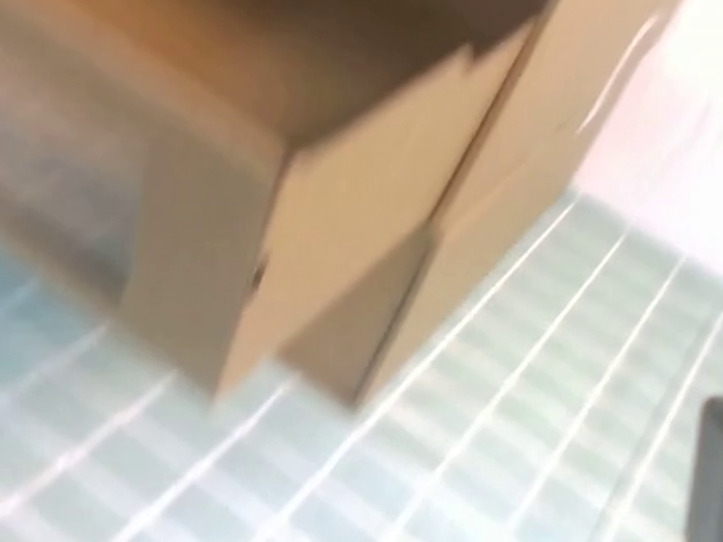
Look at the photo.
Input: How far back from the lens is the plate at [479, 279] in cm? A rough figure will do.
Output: can't see any plate
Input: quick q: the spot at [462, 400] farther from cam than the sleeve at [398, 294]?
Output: no sleeve in this image
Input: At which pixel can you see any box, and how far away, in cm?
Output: [341, 209], 35 cm
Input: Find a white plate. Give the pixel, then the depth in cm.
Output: can't see any white plate
